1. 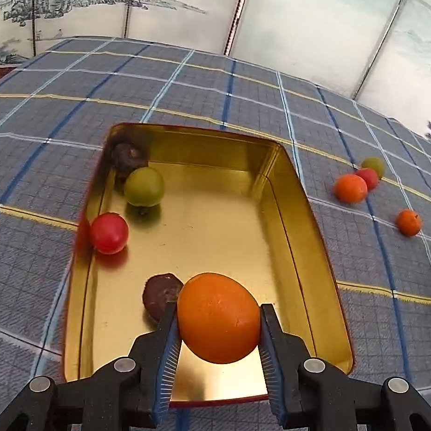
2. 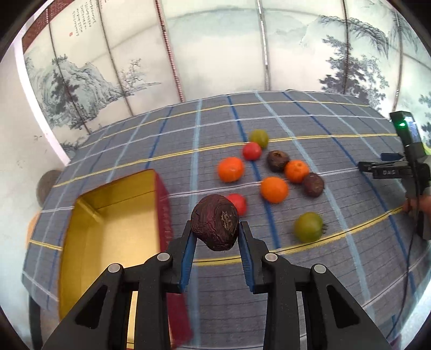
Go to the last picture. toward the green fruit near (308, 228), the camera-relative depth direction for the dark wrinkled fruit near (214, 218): farther
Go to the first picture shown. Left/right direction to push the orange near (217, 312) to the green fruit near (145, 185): left.
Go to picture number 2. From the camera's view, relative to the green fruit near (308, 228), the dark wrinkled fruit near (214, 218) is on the left.
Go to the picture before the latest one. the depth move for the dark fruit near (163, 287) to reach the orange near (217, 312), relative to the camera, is closer
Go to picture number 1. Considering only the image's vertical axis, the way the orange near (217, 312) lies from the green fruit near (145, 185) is down.
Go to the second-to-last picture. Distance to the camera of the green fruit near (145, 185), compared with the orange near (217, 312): farther.
